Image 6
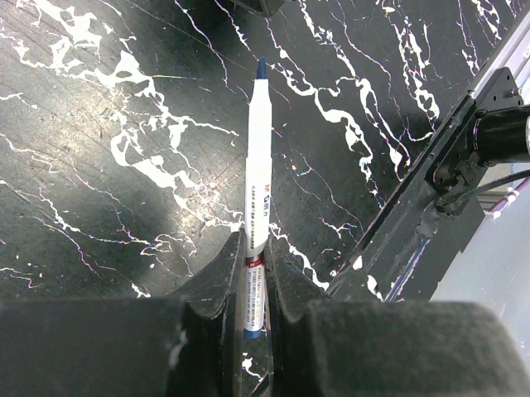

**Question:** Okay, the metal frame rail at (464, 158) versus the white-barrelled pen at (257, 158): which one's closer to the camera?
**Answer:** Should be the white-barrelled pen.

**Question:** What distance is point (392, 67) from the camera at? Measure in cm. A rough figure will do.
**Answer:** 32 centimeters from the camera.

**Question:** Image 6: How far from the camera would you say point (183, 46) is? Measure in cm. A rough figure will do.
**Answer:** Roughly 23 centimeters.

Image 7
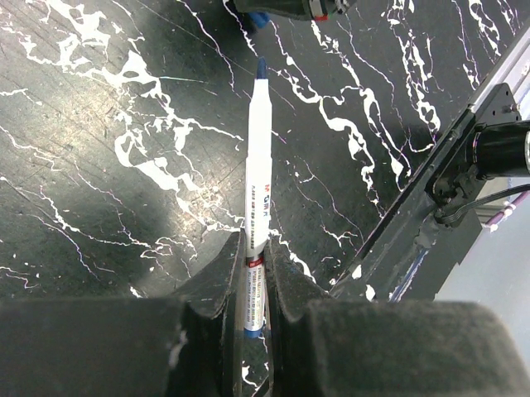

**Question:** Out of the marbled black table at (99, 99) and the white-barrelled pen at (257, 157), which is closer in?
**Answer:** It's the white-barrelled pen.

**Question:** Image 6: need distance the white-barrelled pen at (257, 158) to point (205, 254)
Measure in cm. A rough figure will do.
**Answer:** 14 centimeters

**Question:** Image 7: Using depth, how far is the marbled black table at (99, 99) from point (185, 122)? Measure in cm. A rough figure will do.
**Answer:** Roughly 5 centimeters in a straight line.

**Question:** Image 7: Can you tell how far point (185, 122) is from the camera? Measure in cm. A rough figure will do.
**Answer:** Maybe 23 centimeters.

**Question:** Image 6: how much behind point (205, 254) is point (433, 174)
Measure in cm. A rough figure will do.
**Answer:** I'd say 11 centimeters.

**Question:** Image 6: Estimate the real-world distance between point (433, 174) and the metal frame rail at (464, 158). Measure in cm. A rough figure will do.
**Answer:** I get 5 centimeters.

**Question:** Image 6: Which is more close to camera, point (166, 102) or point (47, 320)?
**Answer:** Closer: point (47, 320)

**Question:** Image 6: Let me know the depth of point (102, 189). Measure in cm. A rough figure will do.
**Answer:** Its depth is about 21 centimeters.

